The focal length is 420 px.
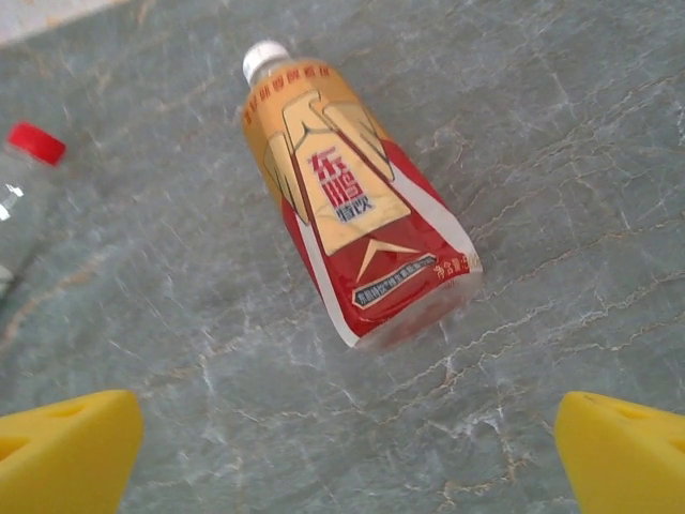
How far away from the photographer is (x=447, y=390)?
0.674ft

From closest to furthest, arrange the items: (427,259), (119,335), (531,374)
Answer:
(427,259) < (531,374) < (119,335)

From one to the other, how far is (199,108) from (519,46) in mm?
218

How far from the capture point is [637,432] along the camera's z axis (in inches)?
2.79

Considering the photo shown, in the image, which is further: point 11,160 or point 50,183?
point 50,183

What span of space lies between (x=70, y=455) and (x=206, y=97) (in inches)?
11.09

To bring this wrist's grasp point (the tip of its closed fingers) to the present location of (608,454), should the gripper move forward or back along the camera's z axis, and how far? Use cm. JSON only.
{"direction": "back", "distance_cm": 1.7}

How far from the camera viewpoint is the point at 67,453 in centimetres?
7.1

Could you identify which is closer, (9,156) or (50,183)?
(9,156)

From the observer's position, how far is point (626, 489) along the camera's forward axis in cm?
7.2

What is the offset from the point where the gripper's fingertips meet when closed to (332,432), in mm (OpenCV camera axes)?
(-8, 56, 120)

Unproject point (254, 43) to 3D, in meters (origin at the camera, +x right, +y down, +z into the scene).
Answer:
(-0.069, -0.155, 0.307)

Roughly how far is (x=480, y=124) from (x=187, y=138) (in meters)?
0.199

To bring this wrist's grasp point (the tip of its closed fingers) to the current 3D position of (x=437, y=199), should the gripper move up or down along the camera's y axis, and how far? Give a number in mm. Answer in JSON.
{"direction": "up", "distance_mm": 58}

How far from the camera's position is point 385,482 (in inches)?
7.90

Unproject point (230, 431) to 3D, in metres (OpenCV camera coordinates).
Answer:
(-0.064, 0.097, 0.228)

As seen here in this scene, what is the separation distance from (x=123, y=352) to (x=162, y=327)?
0.099 feet

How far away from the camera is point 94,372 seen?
0.858 ft

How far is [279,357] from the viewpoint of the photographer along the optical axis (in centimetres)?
23.3

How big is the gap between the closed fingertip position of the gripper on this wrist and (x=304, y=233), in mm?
100

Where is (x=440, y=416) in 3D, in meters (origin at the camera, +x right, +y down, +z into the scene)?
(0.046, 0.079, 0.203)

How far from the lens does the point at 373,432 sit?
0.209 metres

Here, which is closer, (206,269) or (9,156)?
(206,269)

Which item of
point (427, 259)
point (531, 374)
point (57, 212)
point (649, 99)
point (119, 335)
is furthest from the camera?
point (57, 212)

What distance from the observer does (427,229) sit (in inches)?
6.79

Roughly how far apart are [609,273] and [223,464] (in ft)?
0.725

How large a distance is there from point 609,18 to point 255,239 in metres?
0.245
